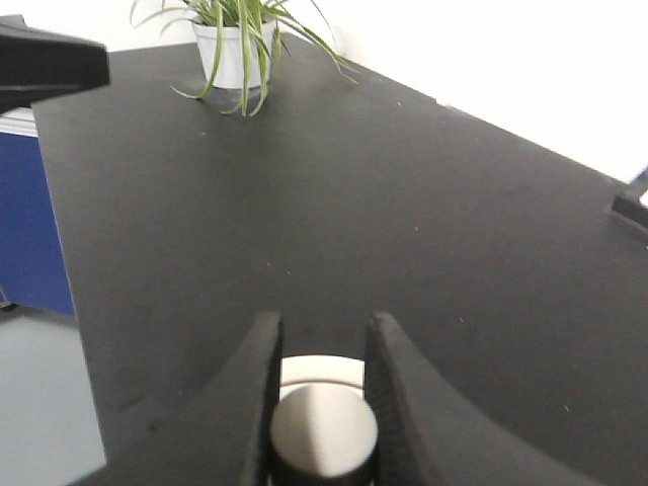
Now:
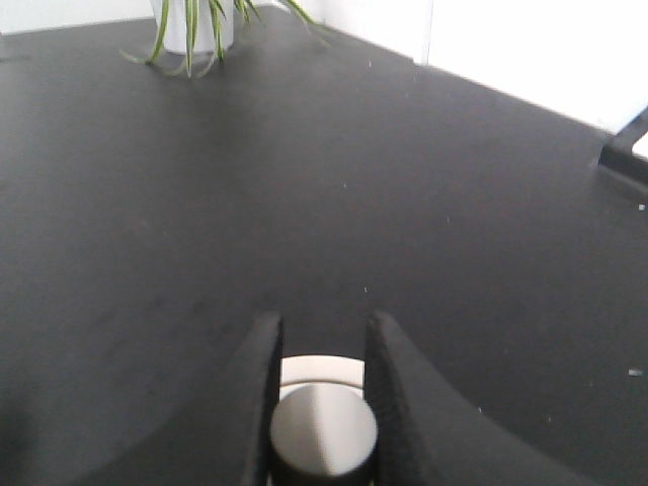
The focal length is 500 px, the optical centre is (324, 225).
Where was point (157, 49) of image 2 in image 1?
[209, 87]
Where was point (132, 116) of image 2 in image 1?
[209, 157]
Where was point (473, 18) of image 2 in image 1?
[494, 72]
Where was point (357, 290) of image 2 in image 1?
[452, 320]
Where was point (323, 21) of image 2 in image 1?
[343, 54]
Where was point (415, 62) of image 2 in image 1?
[438, 103]
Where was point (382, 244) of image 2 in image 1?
[460, 281]
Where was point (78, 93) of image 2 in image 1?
[149, 131]
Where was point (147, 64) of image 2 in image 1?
[198, 100]
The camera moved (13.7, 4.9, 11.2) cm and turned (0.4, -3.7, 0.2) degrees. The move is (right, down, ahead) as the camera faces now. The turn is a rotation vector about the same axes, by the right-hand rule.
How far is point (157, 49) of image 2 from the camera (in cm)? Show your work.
Match in image 1: (209, 87)
Lens distortion: small
With the camera's turn undone = (209, 87) rotated by (-0.4, 3.7, -0.2) degrees = (242, 93)
Shift in x = 242 − 157 = 85 px
Pixels from centre = 242 − 324 = -82 px
Depth = (focal length × move right − pixels from centre × move ahead) ÷ shift = (500 × 13.7 − (-82) × 11.2) ÷ 85 = (6850 − (-918.4)) ÷ 85 = 7768.4 ÷ 85 = 91.4 cm
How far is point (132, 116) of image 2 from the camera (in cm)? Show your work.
Match in image 1: (209, 157)
Lens distortion: small
With the camera's turn undone = (209, 157) rotated by (-0.4, 3.7, -0.2) degrees = (242, 162)
Shift in x = 242 − 132 = 110 px
Pixels from centre = 242 − 324 = -82 px
Depth = (focal length × move right − pixels from centre × move ahead) ÷ shift = (500 × 13.7 − (-82) × 11.2) ÷ 110 = (6850 − (-918.4)) ÷ 110 = 7768.4 ÷ 110 = 70.6 cm
